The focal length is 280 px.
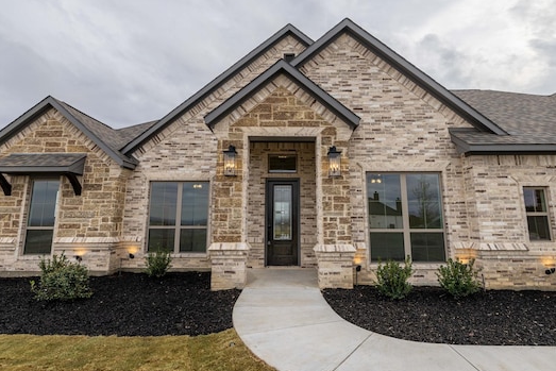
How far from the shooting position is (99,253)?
8170mm

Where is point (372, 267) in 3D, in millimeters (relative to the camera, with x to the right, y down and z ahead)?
(2384, 2029, 7095)

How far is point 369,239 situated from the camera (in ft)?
23.8

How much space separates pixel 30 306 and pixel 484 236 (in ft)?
33.2

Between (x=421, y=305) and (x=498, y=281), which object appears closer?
(x=421, y=305)

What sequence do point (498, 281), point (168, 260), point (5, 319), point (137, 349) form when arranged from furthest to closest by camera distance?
1. point (168, 260)
2. point (498, 281)
3. point (5, 319)
4. point (137, 349)

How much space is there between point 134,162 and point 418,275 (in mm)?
8622

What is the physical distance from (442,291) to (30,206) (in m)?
11.4

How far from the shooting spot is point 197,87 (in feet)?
208

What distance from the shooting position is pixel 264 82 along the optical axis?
22.3ft

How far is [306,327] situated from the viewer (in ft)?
15.2

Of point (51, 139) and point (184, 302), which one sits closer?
point (184, 302)

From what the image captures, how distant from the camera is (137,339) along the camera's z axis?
447cm

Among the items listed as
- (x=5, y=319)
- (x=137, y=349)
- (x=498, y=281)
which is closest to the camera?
(x=137, y=349)

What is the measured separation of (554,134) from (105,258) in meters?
12.6

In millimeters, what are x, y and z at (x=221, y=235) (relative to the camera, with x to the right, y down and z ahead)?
(-1268, 1120, 6534)

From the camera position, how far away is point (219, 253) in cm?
648

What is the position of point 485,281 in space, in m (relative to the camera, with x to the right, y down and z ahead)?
(4.88, 2.23, 6.59)

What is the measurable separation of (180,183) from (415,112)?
285 inches

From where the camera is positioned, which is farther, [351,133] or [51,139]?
[51,139]

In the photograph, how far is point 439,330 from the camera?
4.52 m

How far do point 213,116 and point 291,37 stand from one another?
487cm

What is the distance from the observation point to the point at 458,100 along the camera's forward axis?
7279mm
